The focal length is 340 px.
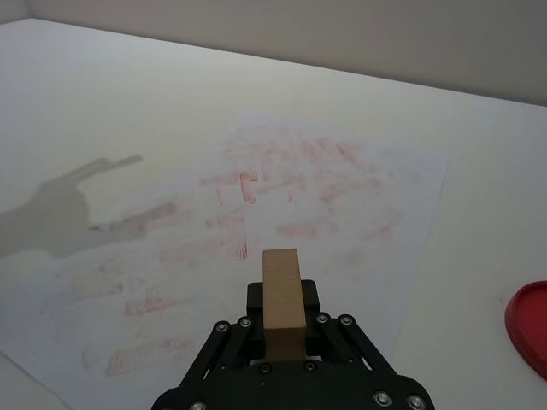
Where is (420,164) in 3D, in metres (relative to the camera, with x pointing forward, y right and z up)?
(0.295, 0.128, 0.036)

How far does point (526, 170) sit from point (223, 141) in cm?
27.2

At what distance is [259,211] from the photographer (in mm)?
248

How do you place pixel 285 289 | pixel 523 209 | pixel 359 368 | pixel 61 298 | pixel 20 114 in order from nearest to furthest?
1. pixel 359 368
2. pixel 285 289
3. pixel 61 298
4. pixel 523 209
5. pixel 20 114

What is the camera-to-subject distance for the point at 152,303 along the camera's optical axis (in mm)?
189

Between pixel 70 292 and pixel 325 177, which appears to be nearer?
pixel 70 292

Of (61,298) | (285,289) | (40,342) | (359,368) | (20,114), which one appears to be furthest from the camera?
(20,114)

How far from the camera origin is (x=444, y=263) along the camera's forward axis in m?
0.215

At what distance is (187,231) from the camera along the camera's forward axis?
0.763 feet

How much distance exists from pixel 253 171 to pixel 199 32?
15.22 inches

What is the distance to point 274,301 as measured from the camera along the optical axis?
0.146m

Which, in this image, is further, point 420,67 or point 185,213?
point 420,67

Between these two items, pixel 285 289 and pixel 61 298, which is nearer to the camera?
pixel 285 289

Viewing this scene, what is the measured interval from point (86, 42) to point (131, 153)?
394mm

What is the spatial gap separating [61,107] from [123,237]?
23.8 centimetres

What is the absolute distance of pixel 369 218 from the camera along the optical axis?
0.801 feet

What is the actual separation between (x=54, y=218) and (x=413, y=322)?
0.251 m

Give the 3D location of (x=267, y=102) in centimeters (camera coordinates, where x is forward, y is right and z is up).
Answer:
(38.2, -0.9, 11.7)

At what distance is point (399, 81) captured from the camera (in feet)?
1.510

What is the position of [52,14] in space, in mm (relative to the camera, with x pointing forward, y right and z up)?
(663, -444, 381)

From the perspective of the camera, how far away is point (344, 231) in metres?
0.234

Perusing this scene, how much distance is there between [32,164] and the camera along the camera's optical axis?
0.294m

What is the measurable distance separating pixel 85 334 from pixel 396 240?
195 mm
